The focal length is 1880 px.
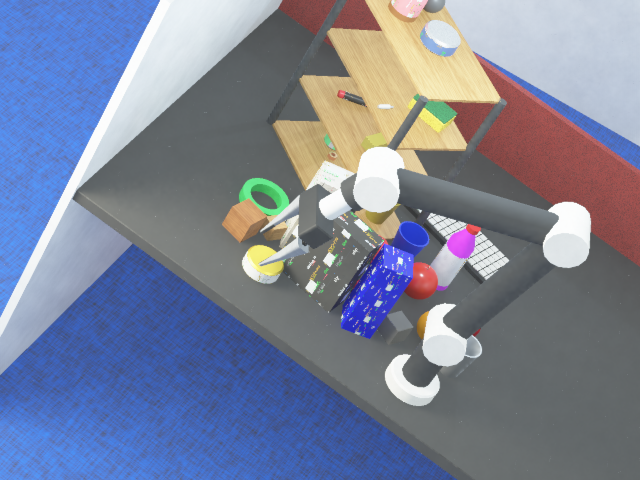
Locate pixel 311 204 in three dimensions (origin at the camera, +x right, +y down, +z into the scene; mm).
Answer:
(-17, -70, 3710)

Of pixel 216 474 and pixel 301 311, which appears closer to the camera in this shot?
pixel 301 311

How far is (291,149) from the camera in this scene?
433.4 cm

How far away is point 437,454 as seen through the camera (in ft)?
12.725

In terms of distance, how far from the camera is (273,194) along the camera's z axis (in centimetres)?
418.9

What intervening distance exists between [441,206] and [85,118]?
1940mm

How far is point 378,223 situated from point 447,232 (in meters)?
0.182

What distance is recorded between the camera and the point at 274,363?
16.355 feet

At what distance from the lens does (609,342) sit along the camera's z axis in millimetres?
4377

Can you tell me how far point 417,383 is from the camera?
3.924 metres

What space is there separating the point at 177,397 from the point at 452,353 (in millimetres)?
1122

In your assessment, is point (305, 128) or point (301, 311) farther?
point (305, 128)

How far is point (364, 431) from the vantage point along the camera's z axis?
195.29 inches

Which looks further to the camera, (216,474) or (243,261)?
(216,474)

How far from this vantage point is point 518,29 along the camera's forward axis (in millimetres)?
6345

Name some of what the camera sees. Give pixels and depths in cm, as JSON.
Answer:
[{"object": "can", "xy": [440, 38], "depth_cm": 401.7}]

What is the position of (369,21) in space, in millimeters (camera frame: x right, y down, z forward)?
(121, -536, 4614)

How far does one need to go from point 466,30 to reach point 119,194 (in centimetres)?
265.7
